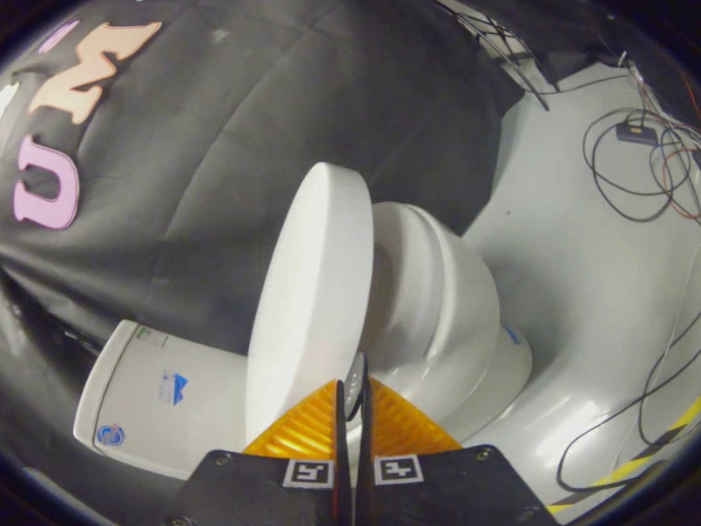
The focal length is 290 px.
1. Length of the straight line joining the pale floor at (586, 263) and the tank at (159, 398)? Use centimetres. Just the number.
74.1
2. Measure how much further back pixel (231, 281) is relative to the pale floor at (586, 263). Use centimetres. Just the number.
35.6
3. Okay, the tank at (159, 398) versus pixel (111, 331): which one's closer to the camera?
tank at (159, 398)
